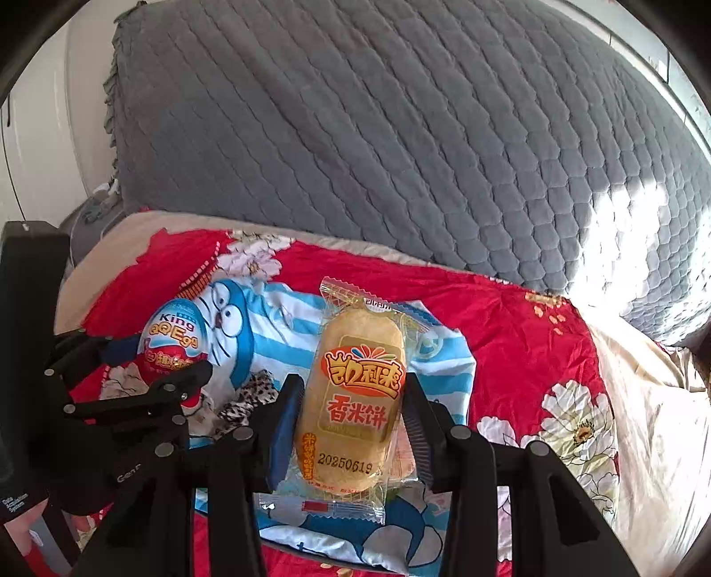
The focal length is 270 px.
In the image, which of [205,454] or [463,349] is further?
[463,349]

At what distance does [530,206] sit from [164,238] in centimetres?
65.0

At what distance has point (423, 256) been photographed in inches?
19.12

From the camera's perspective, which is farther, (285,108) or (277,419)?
(285,108)

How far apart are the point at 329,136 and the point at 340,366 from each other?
0.401 meters

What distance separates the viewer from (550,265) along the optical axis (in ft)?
1.378

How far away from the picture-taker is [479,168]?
0.358 m

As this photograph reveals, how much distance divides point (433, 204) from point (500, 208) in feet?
0.384

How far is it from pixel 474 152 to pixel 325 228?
11.57 inches

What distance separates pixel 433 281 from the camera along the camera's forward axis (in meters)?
0.383

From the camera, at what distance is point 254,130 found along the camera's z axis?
0.376 m

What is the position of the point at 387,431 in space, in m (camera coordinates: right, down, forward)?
(0.013, 0.047, 0.098)

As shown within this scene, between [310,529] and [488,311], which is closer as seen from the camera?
[310,529]

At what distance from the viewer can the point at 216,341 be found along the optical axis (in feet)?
0.917

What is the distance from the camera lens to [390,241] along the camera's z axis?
482mm

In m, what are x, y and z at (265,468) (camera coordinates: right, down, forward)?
(-0.024, 0.044, 0.063)

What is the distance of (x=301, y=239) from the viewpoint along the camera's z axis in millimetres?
461
